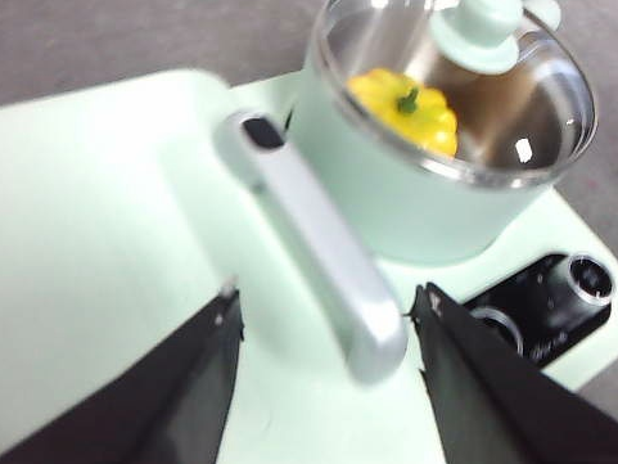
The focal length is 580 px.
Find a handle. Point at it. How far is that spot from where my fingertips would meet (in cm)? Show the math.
Where the fingertips would meet: at (335, 304), depth ≈ 12.3 cm
Handle: at (267, 163), depth ≈ 26.3 cm
Ahead = object depth − fingertip depth = 26.3 − 12.3 = 14.0 cm
Right of the fingertips ≈ -2.9 cm
Down from the fingertips ≈ -3.0 cm
Straight-line distance = √(ahead² + right² + down²) = √(14.0² + (-2.9)² + (-3.0)²) = 14.6 cm
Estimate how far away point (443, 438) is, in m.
0.10
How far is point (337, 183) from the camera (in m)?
0.30
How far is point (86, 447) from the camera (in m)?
0.07
